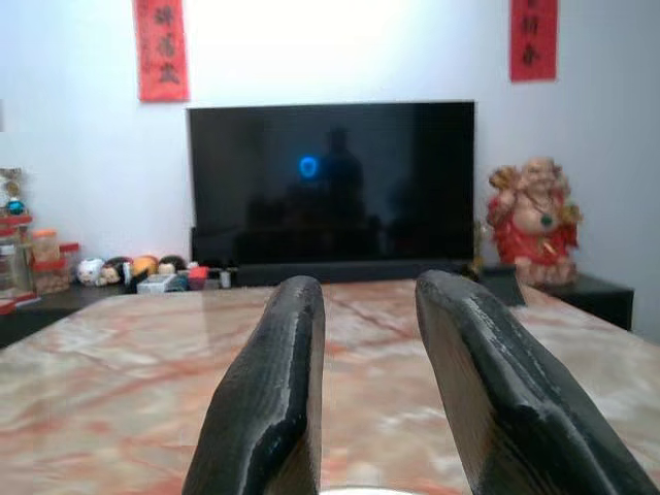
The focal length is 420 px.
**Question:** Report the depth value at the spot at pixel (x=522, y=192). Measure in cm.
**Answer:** about 145.3 cm

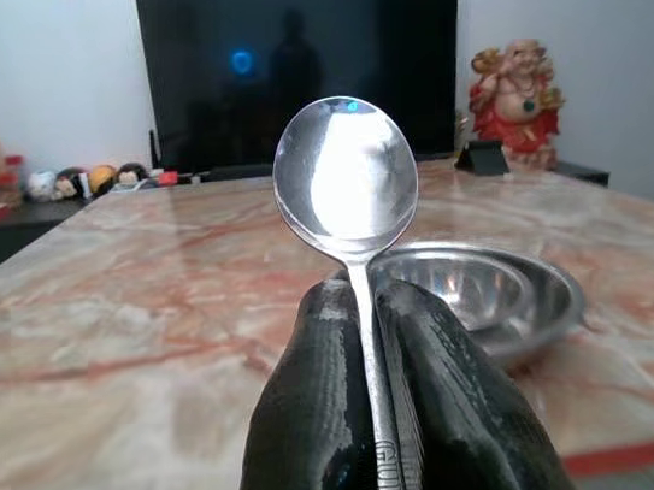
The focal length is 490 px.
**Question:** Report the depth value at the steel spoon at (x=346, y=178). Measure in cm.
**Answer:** about 12.6 cm

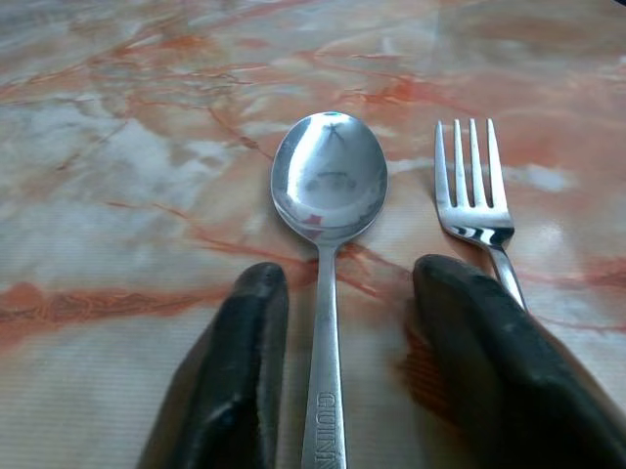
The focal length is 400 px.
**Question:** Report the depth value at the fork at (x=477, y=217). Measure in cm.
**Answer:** about 12.9 cm

